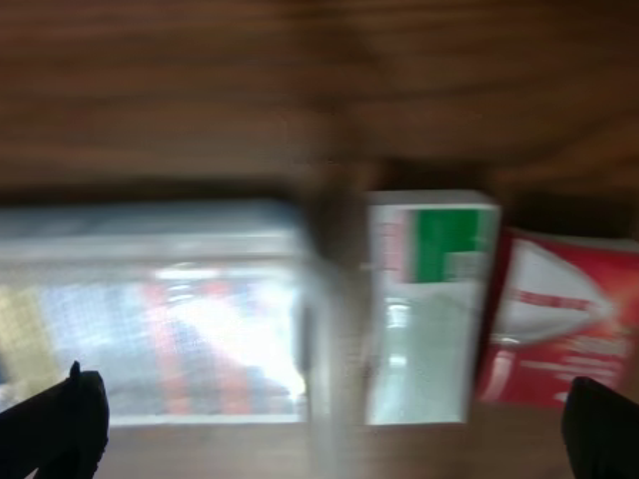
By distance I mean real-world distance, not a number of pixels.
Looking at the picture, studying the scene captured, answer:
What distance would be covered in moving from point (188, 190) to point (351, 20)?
105 mm

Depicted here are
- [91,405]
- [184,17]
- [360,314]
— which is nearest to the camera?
[91,405]

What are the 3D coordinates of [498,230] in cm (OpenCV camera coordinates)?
(9.0, -0.5, 22.9)

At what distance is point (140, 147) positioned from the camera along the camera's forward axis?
212mm

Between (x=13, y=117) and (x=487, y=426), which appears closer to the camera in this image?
(x=13, y=117)

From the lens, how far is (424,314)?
0.212 metres

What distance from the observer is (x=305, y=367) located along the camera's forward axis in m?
0.256

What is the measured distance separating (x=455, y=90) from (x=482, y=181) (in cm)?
4.5

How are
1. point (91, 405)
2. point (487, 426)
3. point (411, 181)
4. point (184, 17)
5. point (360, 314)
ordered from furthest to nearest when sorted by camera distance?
point (487, 426) > point (360, 314) > point (411, 181) > point (184, 17) > point (91, 405)

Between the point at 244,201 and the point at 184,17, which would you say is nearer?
the point at 184,17

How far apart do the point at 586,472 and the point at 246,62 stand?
0.609ft

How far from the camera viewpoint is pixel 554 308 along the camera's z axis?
0.208m

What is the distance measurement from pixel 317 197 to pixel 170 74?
0.084m

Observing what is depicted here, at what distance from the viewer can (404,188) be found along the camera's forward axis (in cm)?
22.1

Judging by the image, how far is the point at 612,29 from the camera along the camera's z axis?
19.7 cm

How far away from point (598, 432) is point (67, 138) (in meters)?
0.222

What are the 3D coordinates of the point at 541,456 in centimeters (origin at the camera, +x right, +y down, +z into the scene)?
(14.0, 13.7, 28.5)

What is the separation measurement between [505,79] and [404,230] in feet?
0.270

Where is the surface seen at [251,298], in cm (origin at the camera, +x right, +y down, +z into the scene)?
(-3.4, 3.0, 23.7)

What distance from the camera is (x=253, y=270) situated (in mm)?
232

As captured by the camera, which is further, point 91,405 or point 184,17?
point 184,17

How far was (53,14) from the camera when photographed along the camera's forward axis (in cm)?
19.2

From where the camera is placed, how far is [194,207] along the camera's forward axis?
22.2 centimetres
